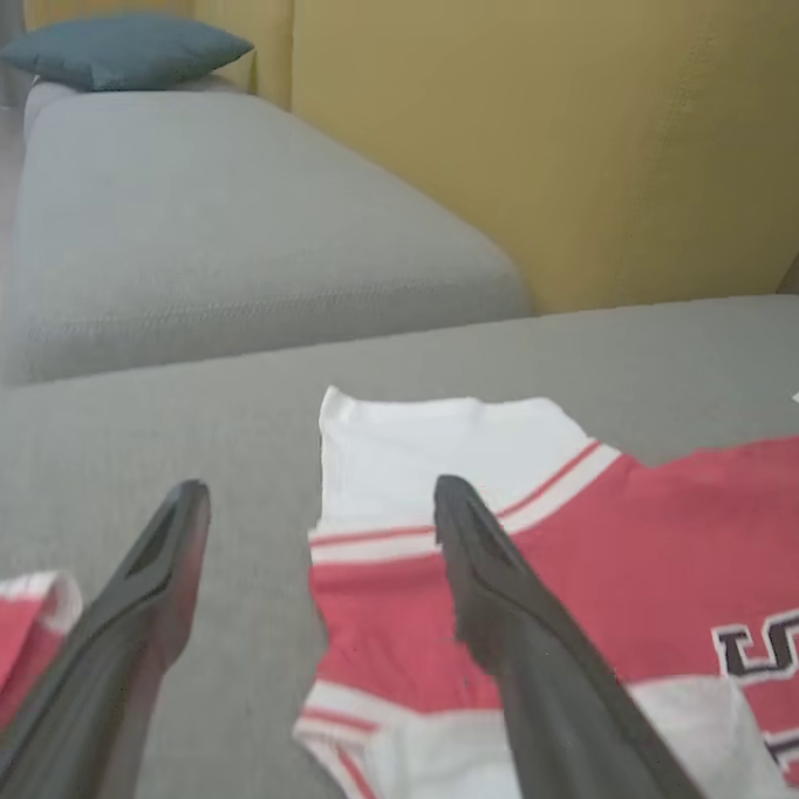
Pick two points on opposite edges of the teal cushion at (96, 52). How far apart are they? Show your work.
Real size ≈ 65.6 cm
Edges: (0, 54), (253, 49)
Apparent size = √((253 - 0)² + (54 - 49)²) = 253 px
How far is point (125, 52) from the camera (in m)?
1.318
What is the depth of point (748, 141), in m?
0.531
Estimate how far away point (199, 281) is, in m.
0.534
